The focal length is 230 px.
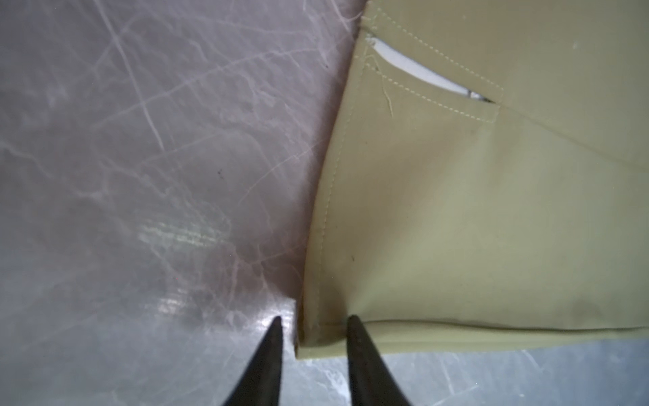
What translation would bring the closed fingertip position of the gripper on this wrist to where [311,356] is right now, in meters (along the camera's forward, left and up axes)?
(0.022, 0.003, -0.025)

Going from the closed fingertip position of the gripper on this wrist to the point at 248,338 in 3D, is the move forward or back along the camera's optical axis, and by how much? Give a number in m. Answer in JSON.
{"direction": "forward", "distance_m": 0.018}

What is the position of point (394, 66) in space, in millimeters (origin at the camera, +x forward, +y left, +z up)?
(109, -37, 60)

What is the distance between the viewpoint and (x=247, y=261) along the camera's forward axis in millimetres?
110

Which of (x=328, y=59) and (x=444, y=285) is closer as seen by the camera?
(x=328, y=59)

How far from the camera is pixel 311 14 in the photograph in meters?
0.105

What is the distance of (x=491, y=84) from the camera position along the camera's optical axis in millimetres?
116

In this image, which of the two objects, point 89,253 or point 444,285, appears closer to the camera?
point 89,253

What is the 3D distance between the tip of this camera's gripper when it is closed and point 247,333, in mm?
40

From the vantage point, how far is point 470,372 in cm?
15.0

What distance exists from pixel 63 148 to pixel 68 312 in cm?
6.3

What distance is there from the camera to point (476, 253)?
0.417 feet

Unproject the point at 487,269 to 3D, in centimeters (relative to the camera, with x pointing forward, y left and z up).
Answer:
(13.2, -9.9, -3.8)

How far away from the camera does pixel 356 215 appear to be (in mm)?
115

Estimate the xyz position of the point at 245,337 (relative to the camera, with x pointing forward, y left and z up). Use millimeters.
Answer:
(113, 36, -64)

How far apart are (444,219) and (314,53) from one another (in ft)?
0.330

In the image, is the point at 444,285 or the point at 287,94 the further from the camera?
the point at 444,285

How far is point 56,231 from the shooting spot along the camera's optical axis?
3.56 inches

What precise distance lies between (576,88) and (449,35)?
0.293 feet

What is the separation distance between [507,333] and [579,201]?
9.0 centimetres

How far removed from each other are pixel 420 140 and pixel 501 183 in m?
0.054

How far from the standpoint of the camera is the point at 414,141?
11.1 cm

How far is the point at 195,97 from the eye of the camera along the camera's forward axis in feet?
0.321

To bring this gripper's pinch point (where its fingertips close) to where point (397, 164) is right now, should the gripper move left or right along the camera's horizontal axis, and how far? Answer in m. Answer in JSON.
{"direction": "right", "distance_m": 0.039}
